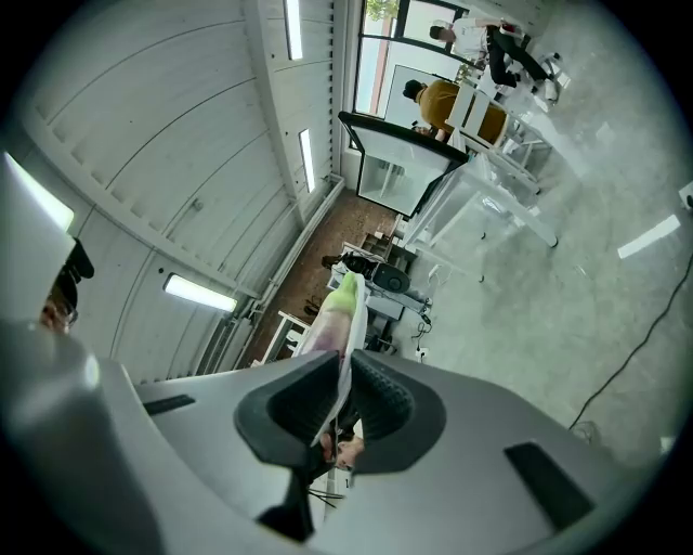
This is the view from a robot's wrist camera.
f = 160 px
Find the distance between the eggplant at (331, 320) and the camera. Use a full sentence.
The distance between the lens and the eggplant at (331, 320) is 12.5 cm.
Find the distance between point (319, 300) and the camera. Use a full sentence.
The distance between the lens and point (319, 300) is 353.7 cm.
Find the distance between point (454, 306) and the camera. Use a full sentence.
The distance between the lens and point (454, 306) is 146.8 cm.
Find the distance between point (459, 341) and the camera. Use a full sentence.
The distance between the lens and point (459, 341) is 116.2 cm.
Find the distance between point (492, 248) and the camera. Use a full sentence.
The distance between the lens and point (492, 248) is 117.7 cm.
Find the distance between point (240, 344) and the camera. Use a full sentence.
The distance between the lens and point (240, 344) is 291.4 cm.
